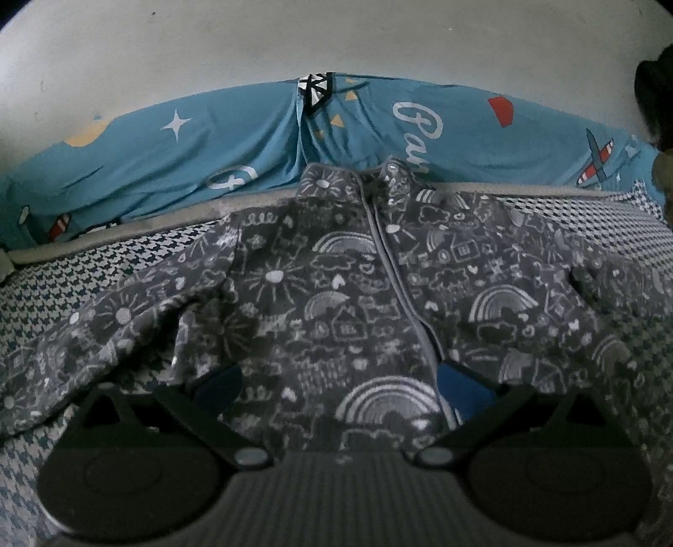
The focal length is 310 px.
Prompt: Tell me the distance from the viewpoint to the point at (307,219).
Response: approx. 31.2 centimeters

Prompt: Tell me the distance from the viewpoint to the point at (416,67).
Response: approx. 44.1 centimeters

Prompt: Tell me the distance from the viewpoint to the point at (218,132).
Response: approx. 37.4 centimeters

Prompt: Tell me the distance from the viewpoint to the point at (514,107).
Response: approx. 43.4 centimeters

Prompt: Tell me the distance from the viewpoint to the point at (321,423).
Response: approx. 18.5 centimeters

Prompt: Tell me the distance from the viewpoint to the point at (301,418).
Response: approx. 18.6 centimeters

